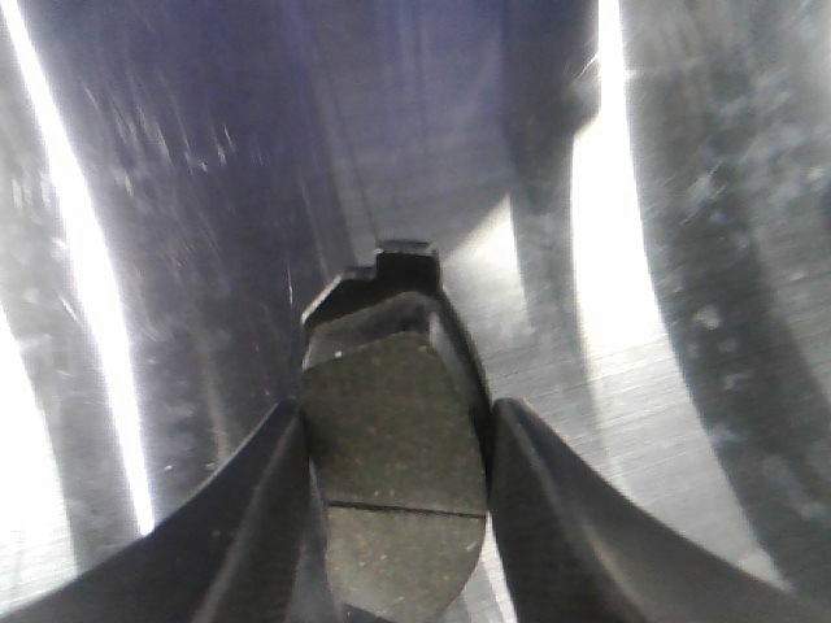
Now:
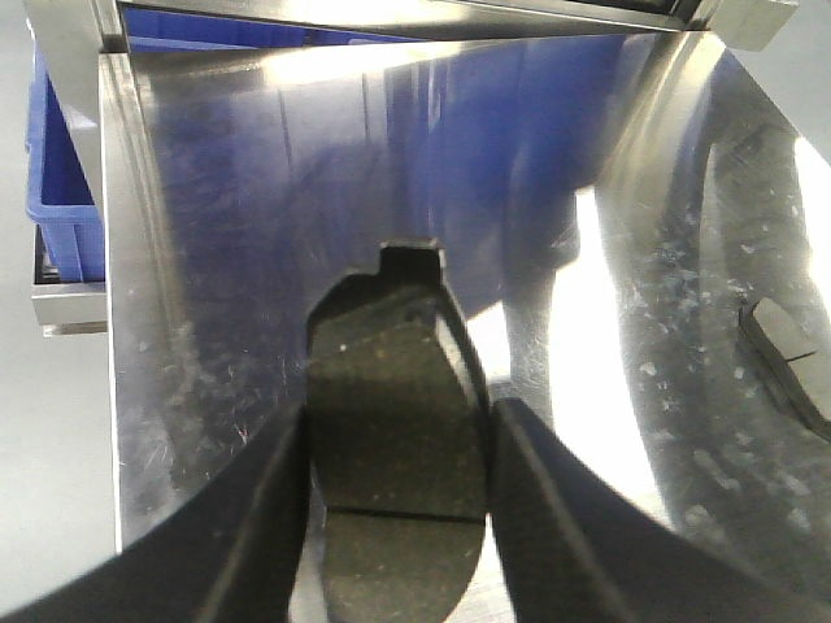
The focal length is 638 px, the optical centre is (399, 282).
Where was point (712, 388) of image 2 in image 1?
[803, 349]
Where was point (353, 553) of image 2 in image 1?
moved
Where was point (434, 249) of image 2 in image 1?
moved
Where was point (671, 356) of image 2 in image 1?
[743, 294]
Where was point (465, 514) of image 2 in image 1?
moved
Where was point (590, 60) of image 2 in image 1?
out of view
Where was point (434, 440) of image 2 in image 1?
moved
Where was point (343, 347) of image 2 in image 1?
moved
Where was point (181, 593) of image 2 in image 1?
on the gripper
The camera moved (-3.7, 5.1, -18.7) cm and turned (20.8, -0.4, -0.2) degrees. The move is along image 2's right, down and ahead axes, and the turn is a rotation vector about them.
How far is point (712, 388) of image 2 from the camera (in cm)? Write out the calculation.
Same point in image 1: (803, 349)
Lens distortion: small
With the camera's turn undone = (803, 349) rotated by (-20.8, 0.4, 0.2) degrees = (856, 607)
Disparity in y = 607 - 388 = 219 px
Pixels from centre = 607 - 282 = 325 px
Depth = (focal length · move down - pixels from centre · move ahead) / disparity = (638 · 5.1 - 325 · (-18.7)) / 219 = (3253.8 - (-6077.5)) / 219 = 9331.3 / 219 = 42.6 cm
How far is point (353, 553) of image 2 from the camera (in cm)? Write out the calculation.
Same point in image 1: it moved, so can't triangulate
Depth by eye ≈ 12.2 cm
